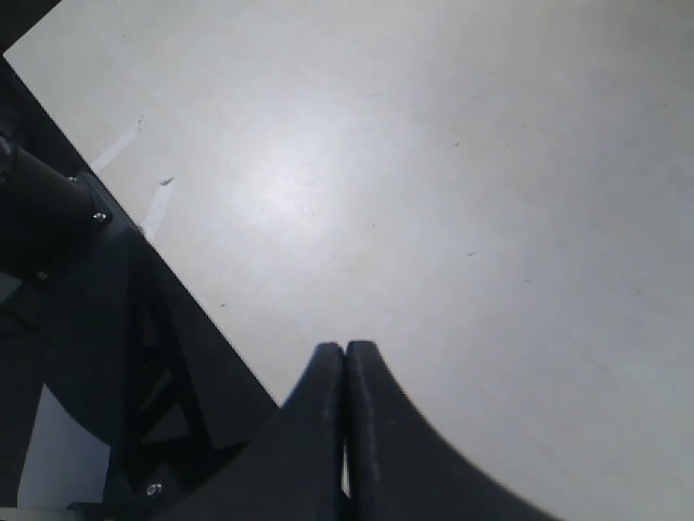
Which object has the greater depth, the spot at [163, 203] or the spot at [624, 294]? Reply in plain English. -> The spot at [163, 203].
Which object has the greater depth, the spot at [510, 135] or the spot at [648, 485]? Reply in plain English. -> The spot at [510, 135].
Which object has the greater depth, the spot at [264, 477] or the spot at [100, 224]? Reply in plain English. -> The spot at [100, 224].
What depth would a depth sensor at the camera report for the spot at [643, 119]? Roughly is fine. Reply in plain English. -> The camera is 0.36 m from the spot at [643, 119].
